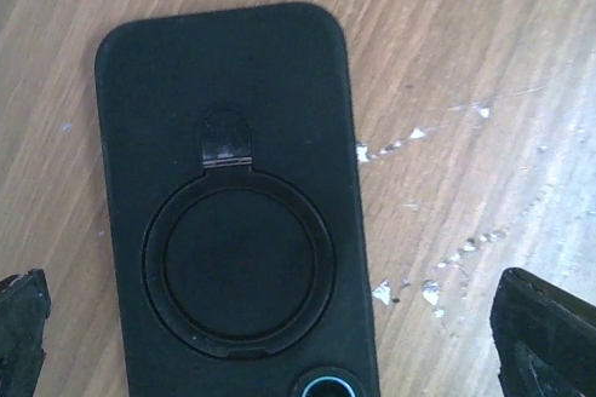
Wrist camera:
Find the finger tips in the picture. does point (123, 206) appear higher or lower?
higher
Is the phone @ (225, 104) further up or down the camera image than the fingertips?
up
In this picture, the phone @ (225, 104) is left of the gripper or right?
left
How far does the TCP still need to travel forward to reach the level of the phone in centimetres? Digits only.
6.0
